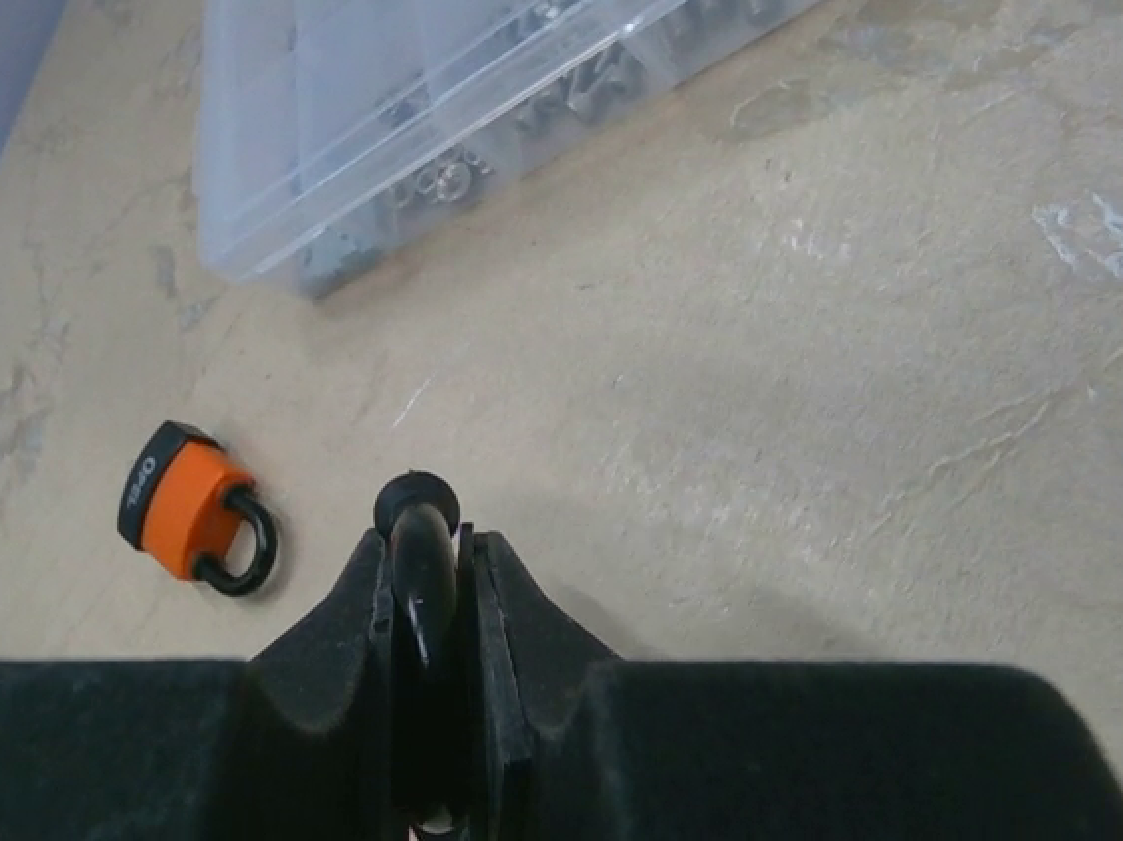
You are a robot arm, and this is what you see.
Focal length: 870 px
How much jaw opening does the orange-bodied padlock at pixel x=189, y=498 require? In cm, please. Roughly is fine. The orange-bodied padlock at pixel x=189, y=498: about 4 cm.
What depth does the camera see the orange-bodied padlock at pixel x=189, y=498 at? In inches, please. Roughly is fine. The orange-bodied padlock at pixel x=189, y=498 sits about 11 in away.
